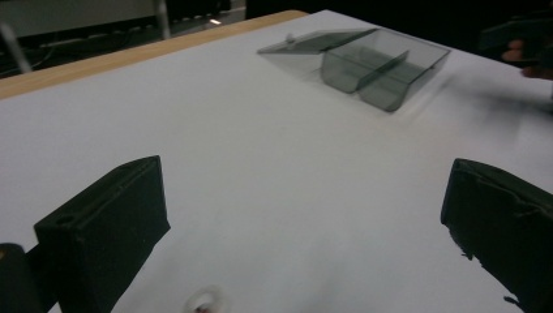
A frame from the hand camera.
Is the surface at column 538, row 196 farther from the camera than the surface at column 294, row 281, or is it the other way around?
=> The surface at column 294, row 281
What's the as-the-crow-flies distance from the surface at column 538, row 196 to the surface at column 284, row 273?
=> 156 mm
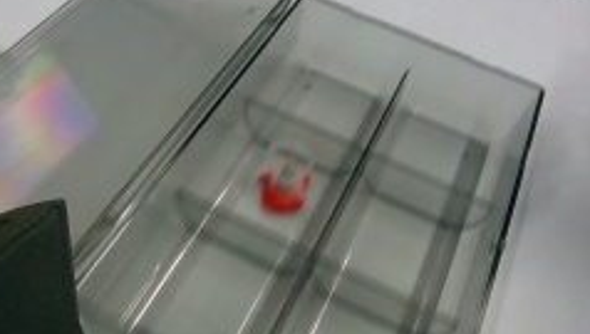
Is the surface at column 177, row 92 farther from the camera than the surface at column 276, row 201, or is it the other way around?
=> The surface at column 177, row 92
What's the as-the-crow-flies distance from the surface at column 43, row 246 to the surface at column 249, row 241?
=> 153 mm
